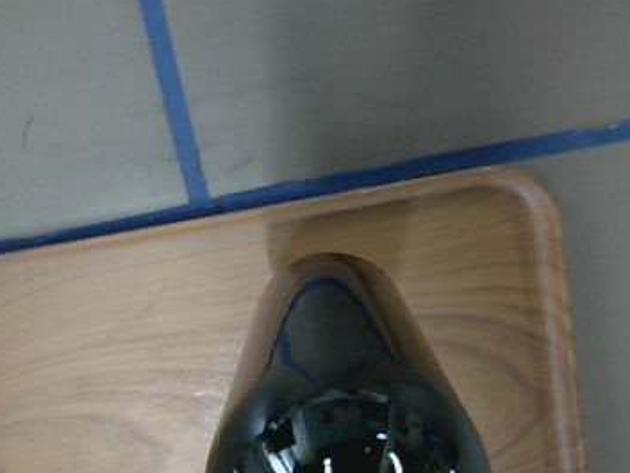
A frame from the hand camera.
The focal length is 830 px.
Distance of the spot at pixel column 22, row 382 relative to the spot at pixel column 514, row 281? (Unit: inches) 9.3
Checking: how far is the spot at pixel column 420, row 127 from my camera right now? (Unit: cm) 37.0
